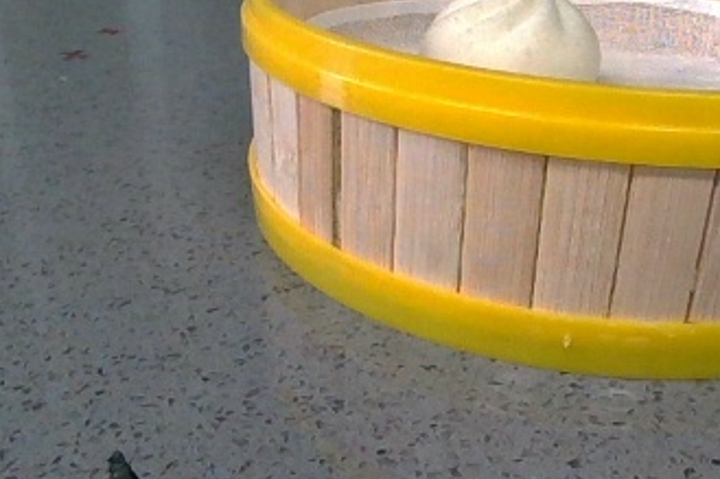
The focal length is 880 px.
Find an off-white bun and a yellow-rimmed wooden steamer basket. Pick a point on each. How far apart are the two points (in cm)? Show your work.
Off-white bun: at (513, 25), depth ~ 26.2 cm
Yellow-rimmed wooden steamer basket: at (537, 222), depth ~ 19.4 cm
Offset in the image plane ~ 6.9 cm
Depth offset = 26.2 - 19.4 = 6.8 cm
Distance = sqrt(offset in the image plane**2 + depth offset**2) = sqrt(6.9**2 + 6.8**2) = 9.7 cm
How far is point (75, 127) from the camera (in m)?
0.34
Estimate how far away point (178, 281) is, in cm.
24.2
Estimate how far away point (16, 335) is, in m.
0.21
